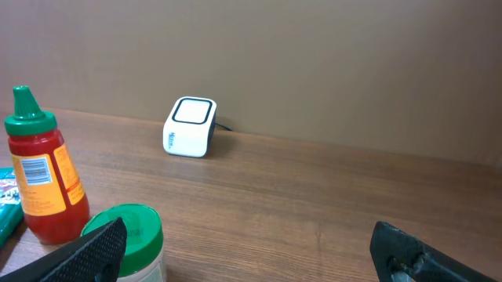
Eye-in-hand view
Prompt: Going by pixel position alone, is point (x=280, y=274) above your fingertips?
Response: No.

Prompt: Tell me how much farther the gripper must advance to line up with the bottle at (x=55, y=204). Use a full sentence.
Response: For the fingertips to be even with the bottle at (x=55, y=204), the arm must advance 0.146 metres.

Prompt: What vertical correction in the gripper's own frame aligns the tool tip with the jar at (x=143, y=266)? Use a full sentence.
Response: For the arm to point straight at the jar at (x=143, y=266), its up/down shift in the gripper's frame is 0.106 metres down.

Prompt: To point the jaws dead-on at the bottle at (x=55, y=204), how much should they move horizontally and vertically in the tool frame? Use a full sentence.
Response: The in-plane displacement from the gripper axis to the bottle at (x=55, y=204) amounts to 0.210 metres left and 0.105 metres down.

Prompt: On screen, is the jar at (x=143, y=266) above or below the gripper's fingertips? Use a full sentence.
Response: In the picture, the jar at (x=143, y=266) is below the gripper's fingertips.

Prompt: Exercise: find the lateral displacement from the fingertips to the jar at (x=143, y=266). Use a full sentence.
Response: The lateral offset of the jar at (x=143, y=266) from the gripper fingertips is 0.085 metres left.

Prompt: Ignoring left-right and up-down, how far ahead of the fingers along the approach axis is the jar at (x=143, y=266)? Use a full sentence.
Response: Along where the gripper points, the separation between its tips and the jar at (x=143, y=266) is 0.070 metres.

